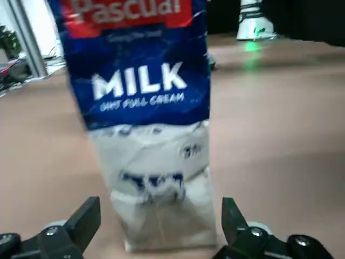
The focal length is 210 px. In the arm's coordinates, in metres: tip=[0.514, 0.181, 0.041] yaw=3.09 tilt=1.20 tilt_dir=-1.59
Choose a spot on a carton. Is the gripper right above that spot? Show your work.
Carton: at (145, 124)
Spot straight below the gripper: (162, 200)
Offset right in the picture ≈ -0.001 m
Offset up in the picture ≈ -0.003 m
Picture right, in the arm's axes = (cos(yaw), sin(yaw)) = (cos(3.09), sin(3.09)) = (-0.999, 0.052)
Picture up, in the arm's axes = (-sin(yaw), cos(yaw)) = (-0.052, -0.999)
Move = offset right * picture right + offset up * picture up = -0.001 * (-0.999, 0.052) + (-0.003) * (-0.052, -0.999) = (0.001, 0.003) m
New position = tip + move = (0.514, 0.181) + (0.001, 0.003) = (0.515, 0.184) m
Length of the move = sqrt(0.001^2 + 0.003^2) = 0.003 m
Lined up (within 0.02 m)? 0.003 < 0.02, so yes
